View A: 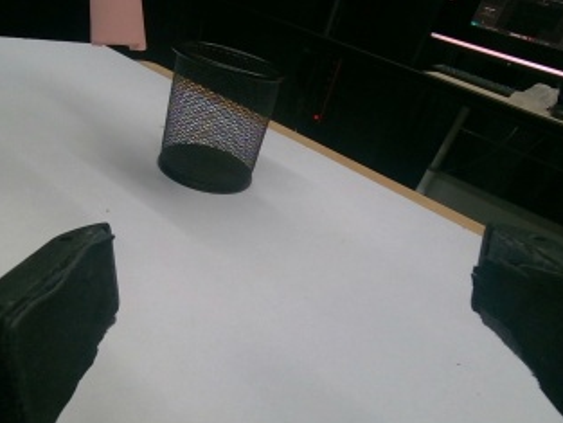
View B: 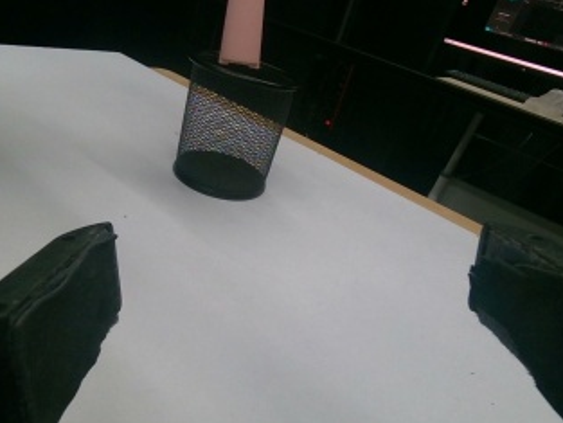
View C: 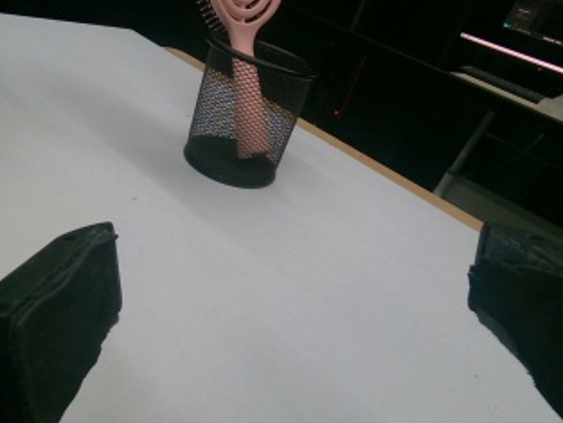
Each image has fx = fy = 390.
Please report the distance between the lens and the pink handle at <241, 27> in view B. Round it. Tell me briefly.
Looks like 28 cm.

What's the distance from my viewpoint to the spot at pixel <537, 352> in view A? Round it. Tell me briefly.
7 cm.

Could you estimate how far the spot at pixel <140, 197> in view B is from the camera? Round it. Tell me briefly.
Looks like 28 cm.

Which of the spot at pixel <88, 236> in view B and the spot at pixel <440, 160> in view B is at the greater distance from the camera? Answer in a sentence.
It would be the spot at pixel <440, 160> in view B.

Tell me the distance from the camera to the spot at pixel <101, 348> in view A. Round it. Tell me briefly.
It's 16 cm away.

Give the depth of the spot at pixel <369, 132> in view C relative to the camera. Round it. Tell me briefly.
Roughly 185 cm from the viewpoint.

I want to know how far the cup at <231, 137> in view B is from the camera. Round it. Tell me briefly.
Maybe 29 cm.

